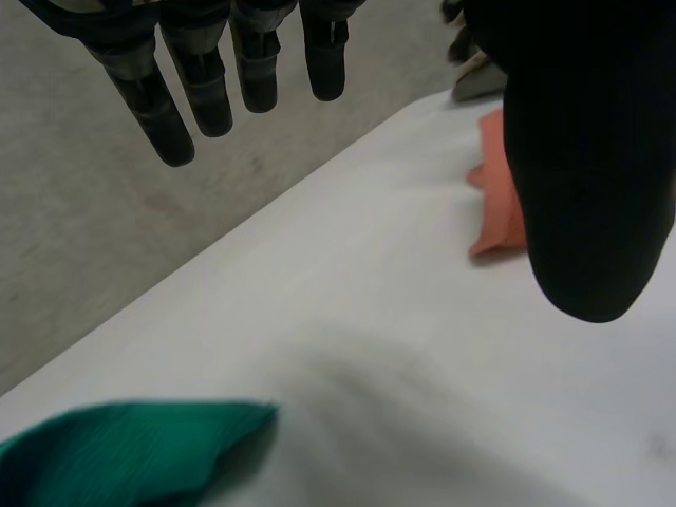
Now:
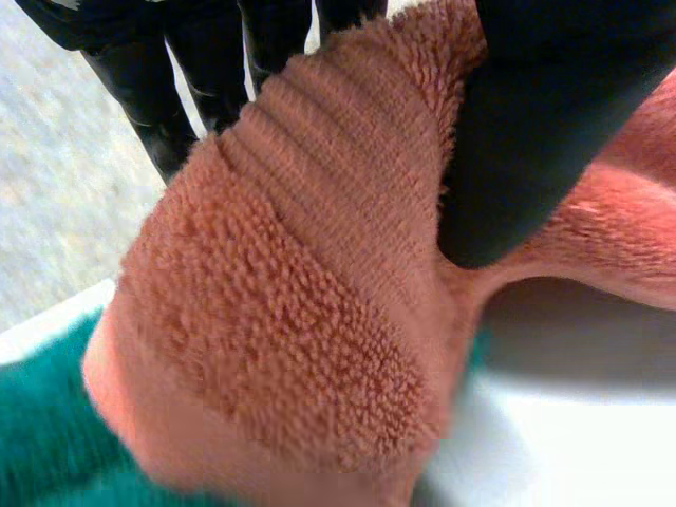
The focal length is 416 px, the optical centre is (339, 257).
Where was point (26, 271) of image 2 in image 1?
out of view
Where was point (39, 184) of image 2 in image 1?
out of view
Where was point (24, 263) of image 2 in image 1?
out of view
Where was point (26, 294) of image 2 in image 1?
out of view
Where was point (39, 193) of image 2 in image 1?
out of view
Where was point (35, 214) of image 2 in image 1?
out of view
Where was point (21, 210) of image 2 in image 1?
out of view
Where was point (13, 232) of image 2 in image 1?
out of view
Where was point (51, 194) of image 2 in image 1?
out of view
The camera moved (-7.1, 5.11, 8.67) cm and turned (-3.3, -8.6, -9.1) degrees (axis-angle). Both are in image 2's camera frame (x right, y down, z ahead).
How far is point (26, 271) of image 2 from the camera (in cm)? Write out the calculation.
Match in image 1: out of view, so can't triangulate
Depth by eye ≈ 50.4 cm
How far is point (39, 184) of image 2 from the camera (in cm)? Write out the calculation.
Match in image 1: out of view, so can't triangulate
Depth by eye ≈ 49.2 cm
